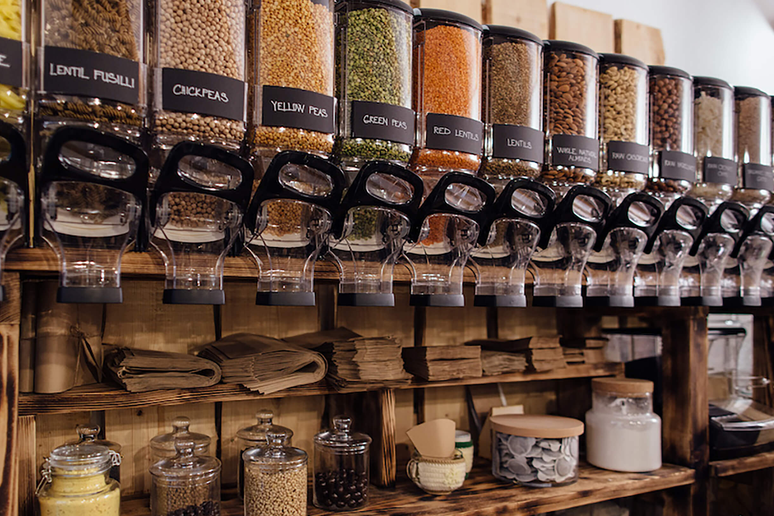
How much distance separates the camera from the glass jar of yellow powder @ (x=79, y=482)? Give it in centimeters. approximately 122.9 centimeters
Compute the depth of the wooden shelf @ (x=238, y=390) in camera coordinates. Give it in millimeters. approximately 1453 millimeters
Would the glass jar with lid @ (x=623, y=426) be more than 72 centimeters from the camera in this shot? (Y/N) Y
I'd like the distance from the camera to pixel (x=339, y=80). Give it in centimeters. approximately 127.4 centimeters
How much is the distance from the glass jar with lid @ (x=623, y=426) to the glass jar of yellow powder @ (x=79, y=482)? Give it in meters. approximately 1.164 meters
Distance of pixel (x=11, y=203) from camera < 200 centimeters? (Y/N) Y
